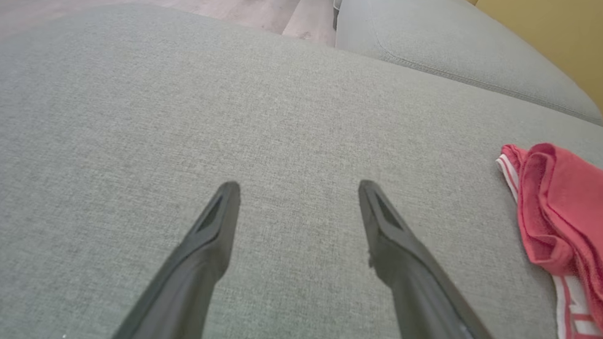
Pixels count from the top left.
Question: What is the depth value of the yellow backrest @ (580, 5), in inches? Digits only.
Answer: 32.0

Question: When you look at this picture and think about how far things are from the camera, which would you say is nearer, the garment @ (598, 251) or the surface at (388, 269)?
Answer: surface at (388, 269)

Question: Camera-to-surface at (468, 129) range, in inches? Digits only.
Answer: 11.4

Question: Tell me the distance from the viewpoint to the surface at (116, 160). Give it in inches. Digits only.
Answer: 7.0

